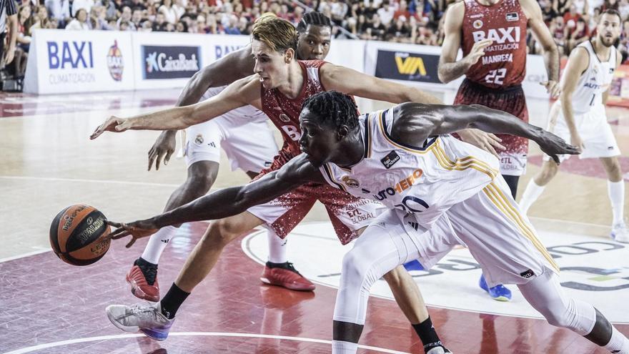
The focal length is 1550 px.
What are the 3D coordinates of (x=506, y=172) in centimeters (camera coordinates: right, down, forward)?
(138, -3, 1111)

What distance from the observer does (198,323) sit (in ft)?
30.1

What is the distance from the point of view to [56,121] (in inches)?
985

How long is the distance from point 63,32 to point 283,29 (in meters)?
24.4

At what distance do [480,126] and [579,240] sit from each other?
643 centimetres

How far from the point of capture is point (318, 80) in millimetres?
8308

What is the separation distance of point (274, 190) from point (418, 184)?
70cm

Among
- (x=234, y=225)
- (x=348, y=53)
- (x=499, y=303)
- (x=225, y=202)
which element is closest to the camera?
(x=225, y=202)

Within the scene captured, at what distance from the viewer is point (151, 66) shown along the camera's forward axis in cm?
3599

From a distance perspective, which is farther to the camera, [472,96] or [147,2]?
[147,2]

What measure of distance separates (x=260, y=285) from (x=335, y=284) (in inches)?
20.9

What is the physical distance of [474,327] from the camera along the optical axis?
30.7ft

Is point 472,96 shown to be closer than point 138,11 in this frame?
Yes

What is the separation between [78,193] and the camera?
50.9 ft

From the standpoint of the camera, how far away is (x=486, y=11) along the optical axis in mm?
11090

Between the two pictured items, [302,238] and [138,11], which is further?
[138,11]

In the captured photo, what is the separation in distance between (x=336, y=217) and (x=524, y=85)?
3022 cm

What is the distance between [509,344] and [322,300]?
1.72m

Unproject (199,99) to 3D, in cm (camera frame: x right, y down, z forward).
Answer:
(-78, -52, 1048)

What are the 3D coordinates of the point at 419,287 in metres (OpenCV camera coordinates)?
(0.73, 0.76, 10.75)

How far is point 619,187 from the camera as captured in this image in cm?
1400

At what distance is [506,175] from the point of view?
36.5ft

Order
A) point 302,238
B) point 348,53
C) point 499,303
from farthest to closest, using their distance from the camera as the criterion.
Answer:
point 348,53 → point 302,238 → point 499,303
